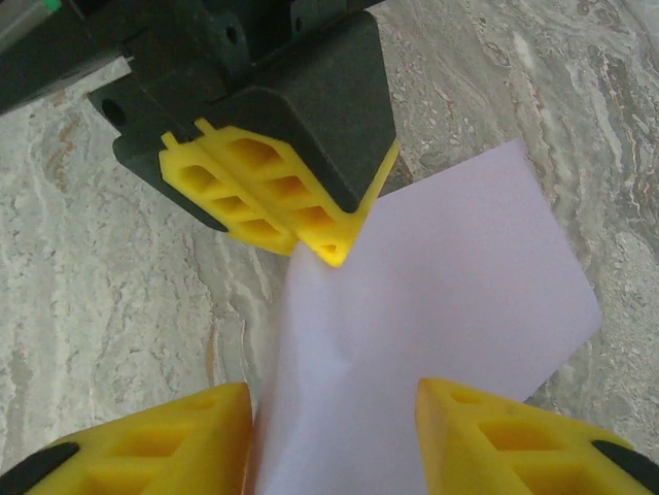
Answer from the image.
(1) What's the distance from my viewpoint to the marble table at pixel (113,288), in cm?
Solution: 13.9 cm
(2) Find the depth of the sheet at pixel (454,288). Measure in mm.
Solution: 177 mm
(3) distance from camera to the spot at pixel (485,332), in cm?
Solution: 17.3 cm
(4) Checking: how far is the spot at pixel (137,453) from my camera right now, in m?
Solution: 0.069 m
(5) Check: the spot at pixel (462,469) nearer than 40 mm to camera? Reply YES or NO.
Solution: NO
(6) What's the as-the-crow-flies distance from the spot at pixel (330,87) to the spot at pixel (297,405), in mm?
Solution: 104 mm
